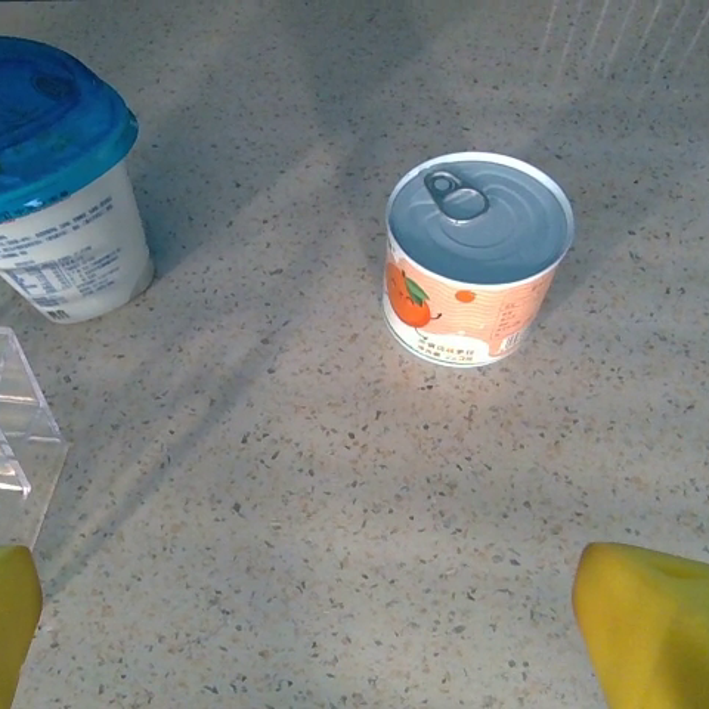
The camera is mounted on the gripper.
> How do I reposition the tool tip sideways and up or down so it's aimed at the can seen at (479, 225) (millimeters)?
You'd go 72 mm right and 18 mm up.
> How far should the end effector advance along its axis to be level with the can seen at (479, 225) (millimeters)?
Still 167 mm.
